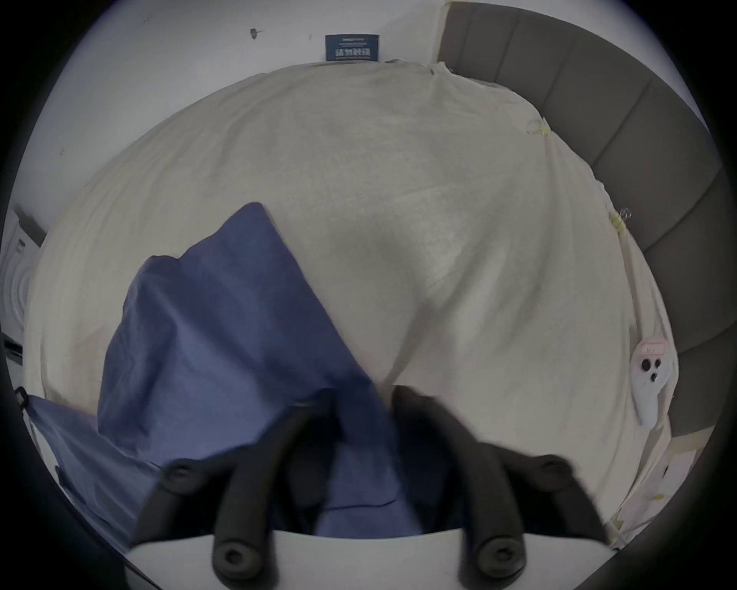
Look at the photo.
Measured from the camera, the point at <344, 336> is 11.4 cm away.
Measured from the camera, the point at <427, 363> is 10.9 cm away.
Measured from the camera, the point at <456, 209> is 14.5 cm away.
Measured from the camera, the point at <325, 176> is 15.5 cm away.
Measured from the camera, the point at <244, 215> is 13.6 cm away.
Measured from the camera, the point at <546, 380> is 10.6 cm away.
